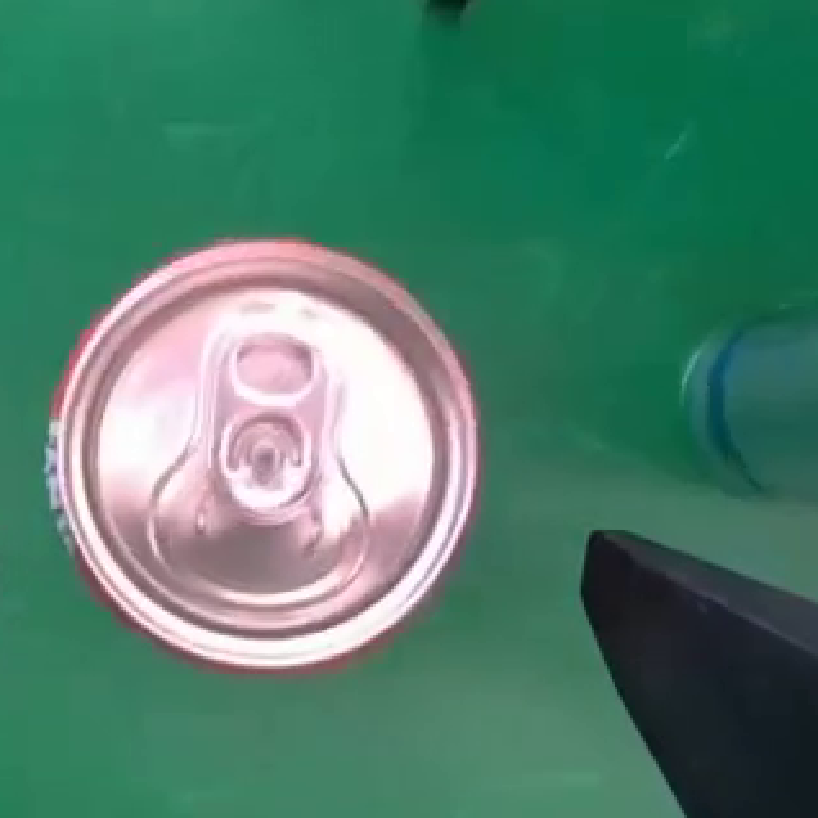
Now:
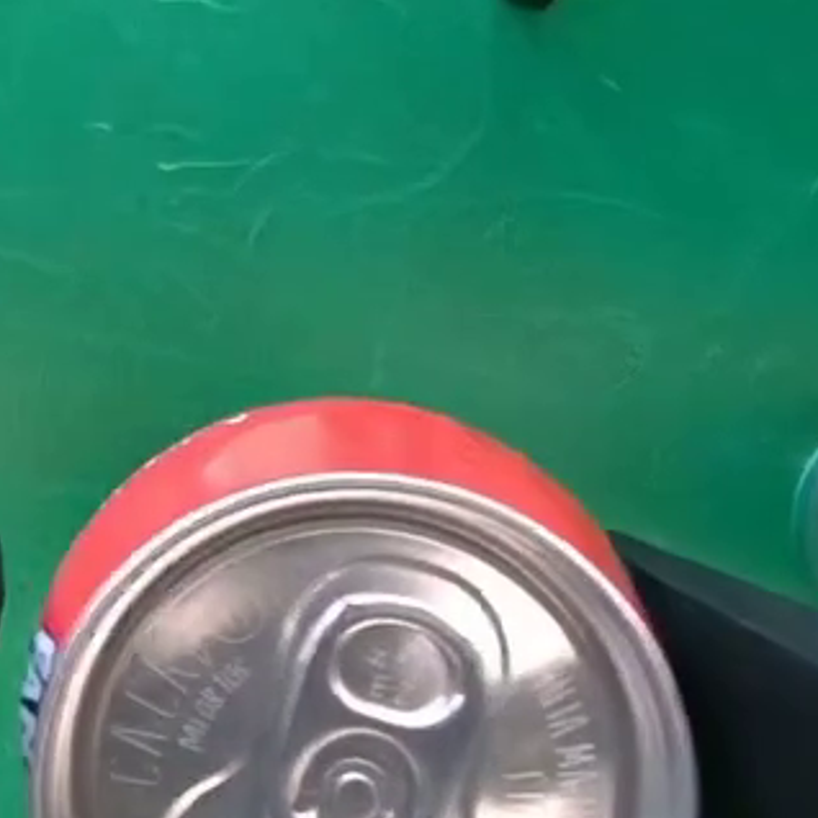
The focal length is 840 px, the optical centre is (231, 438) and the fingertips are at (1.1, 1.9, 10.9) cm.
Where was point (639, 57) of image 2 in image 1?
[535, 51]
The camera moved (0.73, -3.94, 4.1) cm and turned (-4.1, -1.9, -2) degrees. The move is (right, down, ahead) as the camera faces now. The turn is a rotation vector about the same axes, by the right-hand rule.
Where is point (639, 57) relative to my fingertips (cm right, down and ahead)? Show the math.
Match in image 1: (535, 51)
Lens distortion: small
With the camera's turn undone = (535, 51) rotated by (4.1, 1.9, 2) degrees = (594, -18)
Disparity in y = -18 - 57 = -75 px
Pixels from centre = -18 - 438 = -456 px
Depth = (focal length * move down - pixels from centre * move ahead) / disparity = (840 * (-3.94) - (-456) * 4.1) / (-75) = (-3309.6 - (-1869.6)) / (-75) = -1440 / (-75) = 19.2 cm
Right of the camera = (x - centre x) * depth / focal length = (639 - 231) * 19.2 / 840 = 9.3 cm
Down from the camera = (y - centre y) * depth / focal length = (57 - 438) * 19.2 / 840 = -8.7 cm
Offset = (right, down, depth) - fingertips = (9.3, -8.7, 19.2) - (1.1, 1.9, 10.9) = (8.2, -10.6, 8.3) cm
Between the fingers? no
